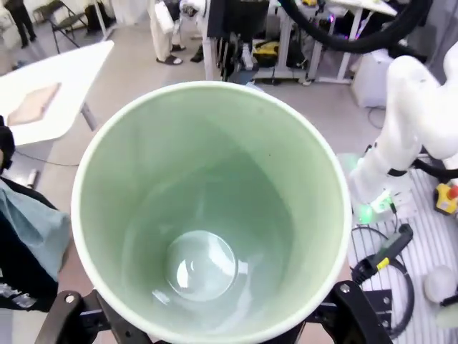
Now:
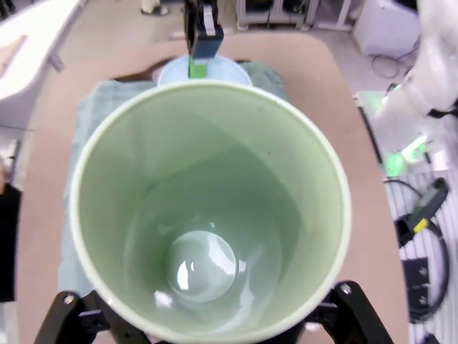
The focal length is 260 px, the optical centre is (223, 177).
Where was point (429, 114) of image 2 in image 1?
[390, 173]
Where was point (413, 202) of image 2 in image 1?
[380, 244]
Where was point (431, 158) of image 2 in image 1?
[397, 208]
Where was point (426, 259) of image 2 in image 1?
[390, 290]
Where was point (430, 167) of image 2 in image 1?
[396, 215]
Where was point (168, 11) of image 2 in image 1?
[181, 60]
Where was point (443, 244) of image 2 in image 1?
[408, 279]
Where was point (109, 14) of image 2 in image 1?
[127, 59]
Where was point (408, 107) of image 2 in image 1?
[374, 167]
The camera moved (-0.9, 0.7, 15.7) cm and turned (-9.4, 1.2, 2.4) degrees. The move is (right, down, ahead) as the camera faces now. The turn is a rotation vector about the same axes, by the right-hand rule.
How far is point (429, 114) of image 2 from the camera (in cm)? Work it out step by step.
In image 1: (390, 173)
Lens distortion: too large to triangulate
Estimated depth ~ 38.6 cm
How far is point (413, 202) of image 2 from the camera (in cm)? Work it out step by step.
In image 1: (380, 244)
Lens distortion: too large to triangulate
Estimated depth ~ 48.3 cm
